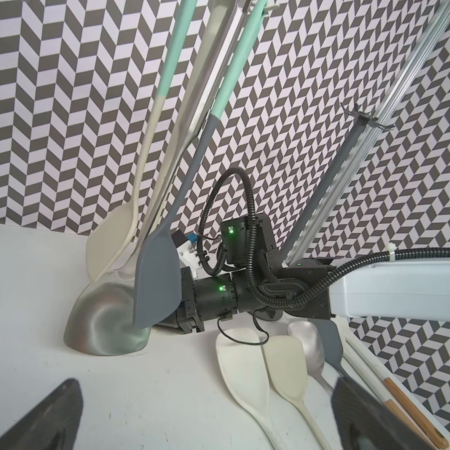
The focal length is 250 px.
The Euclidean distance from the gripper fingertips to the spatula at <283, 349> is 39.6 cm.
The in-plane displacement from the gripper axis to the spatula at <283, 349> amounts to 15.5 cm to the right and 27.0 cm down.
